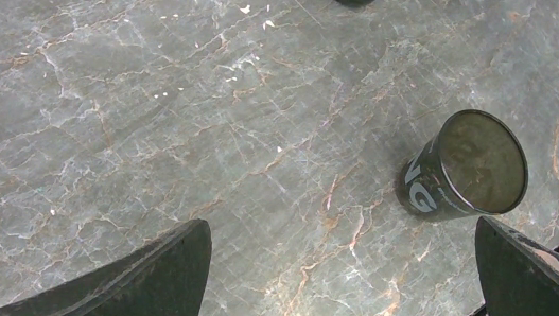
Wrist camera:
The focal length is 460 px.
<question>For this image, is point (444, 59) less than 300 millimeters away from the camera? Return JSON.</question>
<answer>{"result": false}</answer>
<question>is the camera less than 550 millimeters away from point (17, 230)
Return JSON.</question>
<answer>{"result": true}</answer>
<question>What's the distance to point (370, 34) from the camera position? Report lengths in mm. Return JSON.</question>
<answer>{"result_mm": 477}</answer>
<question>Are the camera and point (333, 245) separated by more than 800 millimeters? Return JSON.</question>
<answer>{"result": false}</answer>
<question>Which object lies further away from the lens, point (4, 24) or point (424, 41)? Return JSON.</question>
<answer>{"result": "point (424, 41)"}</answer>
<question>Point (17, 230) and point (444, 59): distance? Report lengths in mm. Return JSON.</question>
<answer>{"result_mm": 426}</answer>
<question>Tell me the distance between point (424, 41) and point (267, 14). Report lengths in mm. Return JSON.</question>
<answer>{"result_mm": 178}</answer>
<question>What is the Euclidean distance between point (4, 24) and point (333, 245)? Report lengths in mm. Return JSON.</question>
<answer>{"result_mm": 306}</answer>
